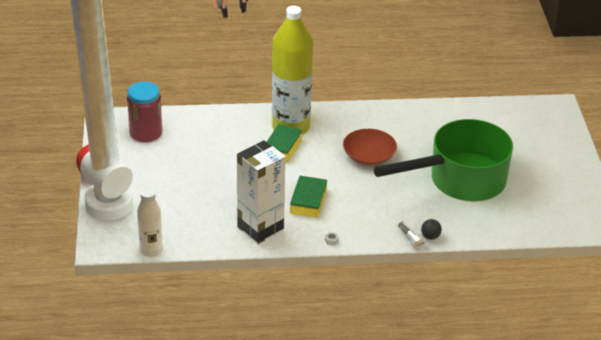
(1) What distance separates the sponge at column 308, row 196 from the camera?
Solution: 2.90 m.
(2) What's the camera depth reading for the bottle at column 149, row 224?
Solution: 2.73 m.
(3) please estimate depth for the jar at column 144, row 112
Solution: 3.02 m.
